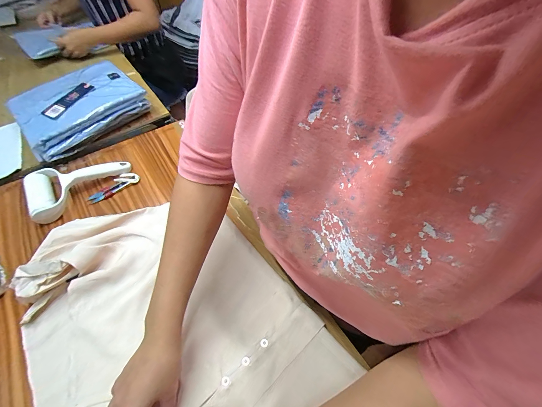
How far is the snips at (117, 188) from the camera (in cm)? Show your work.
Edge pixels: (88, 200), (137, 174)
Actual span: about 11.7 cm
Span in the image = sqrt((137 - 88)^2 + (200 - 174)^2) = 55 px
Focal length: about 250 px
Distance from the camera = focal length * actual span / span in the image = 250 * 11.7 / 55 = 53.2 cm
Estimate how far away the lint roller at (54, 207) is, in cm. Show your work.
Edge pixels: (23, 189), (131, 170)
Actual span: about 22.5 cm
Span in the image = sqrt((131 - 23)^2 + (189 - 170)^2) = 110 px
Distance from the camera = focal length * actual span / span in the image = 250 * 22.5 / 110 = 51.1 cm
